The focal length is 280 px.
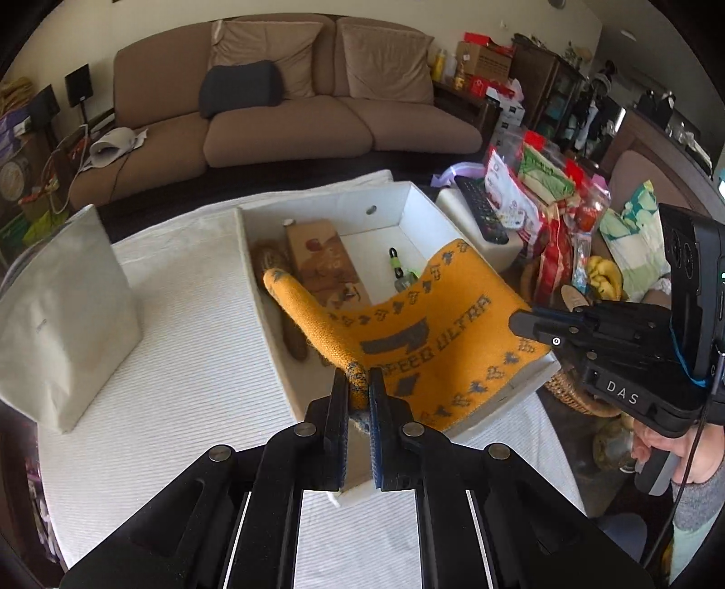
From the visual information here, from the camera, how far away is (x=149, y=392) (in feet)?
0.946

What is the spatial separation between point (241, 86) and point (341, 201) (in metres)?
0.984

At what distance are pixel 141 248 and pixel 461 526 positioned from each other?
610 millimetres

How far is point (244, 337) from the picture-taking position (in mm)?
363

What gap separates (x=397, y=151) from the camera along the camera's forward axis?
1.036 m

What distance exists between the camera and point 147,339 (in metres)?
0.331

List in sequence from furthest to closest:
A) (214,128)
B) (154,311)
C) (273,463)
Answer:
(214,128), (154,311), (273,463)

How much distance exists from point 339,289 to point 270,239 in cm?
15.7

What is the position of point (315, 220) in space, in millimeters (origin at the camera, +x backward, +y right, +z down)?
(-445, -68, -132)

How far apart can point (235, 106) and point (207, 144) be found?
31.9 cm

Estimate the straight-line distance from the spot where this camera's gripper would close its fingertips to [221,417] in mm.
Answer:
256

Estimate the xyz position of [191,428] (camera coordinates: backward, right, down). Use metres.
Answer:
(-0.276, -0.205, 0.158)

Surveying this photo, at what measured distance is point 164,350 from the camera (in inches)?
12.92

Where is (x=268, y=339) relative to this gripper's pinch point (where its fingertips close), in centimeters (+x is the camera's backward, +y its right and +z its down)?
(-12.4, -8.3, 0.2)

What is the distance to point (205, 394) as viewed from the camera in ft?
1.005

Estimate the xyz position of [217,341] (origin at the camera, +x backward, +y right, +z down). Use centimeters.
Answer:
(-35.2, -19.4, 5.7)

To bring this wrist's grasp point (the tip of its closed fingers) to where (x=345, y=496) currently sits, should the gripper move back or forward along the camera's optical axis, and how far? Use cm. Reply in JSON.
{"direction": "forward", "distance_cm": 4.6}

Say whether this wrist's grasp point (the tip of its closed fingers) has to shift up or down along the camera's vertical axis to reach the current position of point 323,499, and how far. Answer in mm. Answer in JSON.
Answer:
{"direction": "down", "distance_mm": 189}

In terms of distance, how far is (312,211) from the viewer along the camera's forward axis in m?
0.428

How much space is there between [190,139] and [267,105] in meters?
0.378

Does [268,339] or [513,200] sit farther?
[513,200]

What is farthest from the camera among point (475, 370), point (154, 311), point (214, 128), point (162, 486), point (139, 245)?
point (214, 128)

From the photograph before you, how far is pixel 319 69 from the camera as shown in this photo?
103.7 cm

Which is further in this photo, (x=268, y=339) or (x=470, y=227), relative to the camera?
(x=470, y=227)

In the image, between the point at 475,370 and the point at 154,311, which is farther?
the point at 154,311

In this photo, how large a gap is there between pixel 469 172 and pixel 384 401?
588 mm

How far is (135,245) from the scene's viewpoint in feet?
1.410
